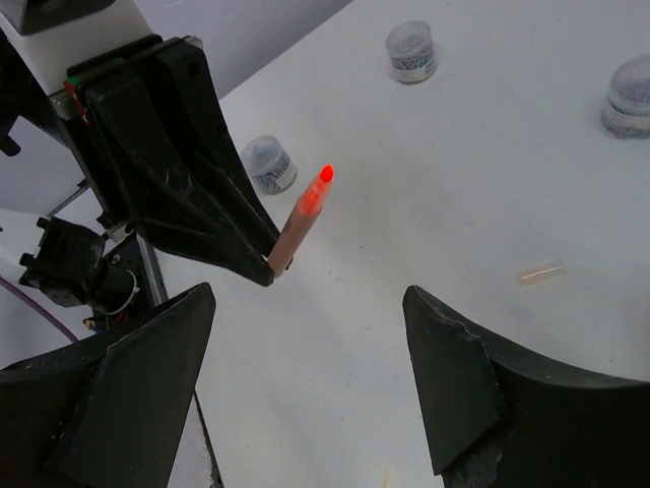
### What's the depth to pixel (69, 79)? Reply in plain English.
The depth is 16.5 cm.

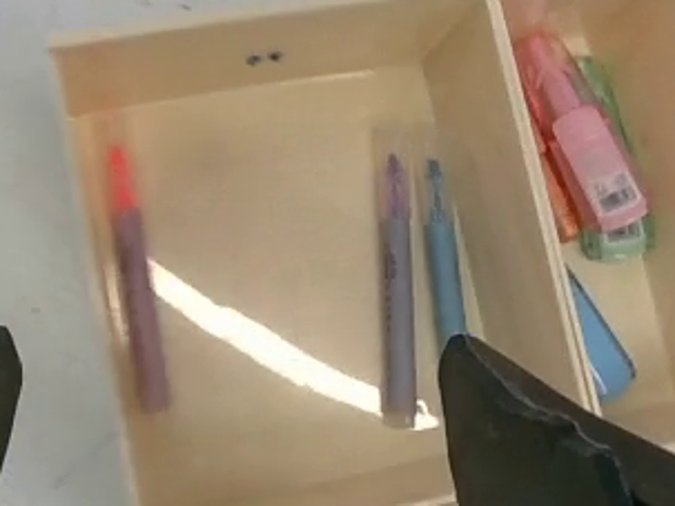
### What's the depth to pixel (134, 495)? Reply in plain English.
The depth is 25.4 cm.

